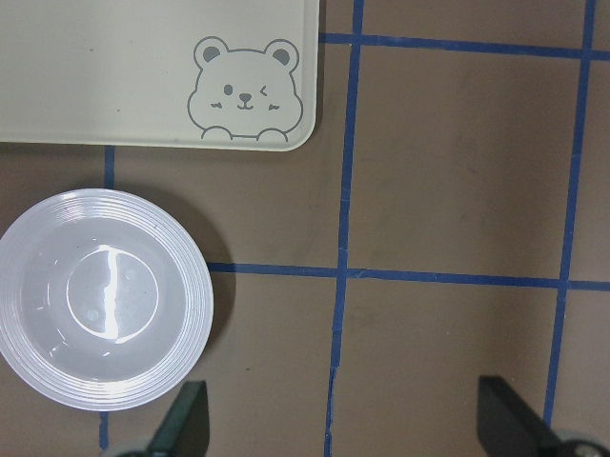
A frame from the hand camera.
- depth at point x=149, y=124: 450 millimetres
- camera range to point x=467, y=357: 482 millimetres
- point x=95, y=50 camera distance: 442 millimetres
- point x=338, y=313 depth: 475 millimetres
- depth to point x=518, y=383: 486 millimetres
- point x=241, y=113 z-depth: 451 millimetres
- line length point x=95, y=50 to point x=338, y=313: 366 millimetres
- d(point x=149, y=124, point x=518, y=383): 481 millimetres
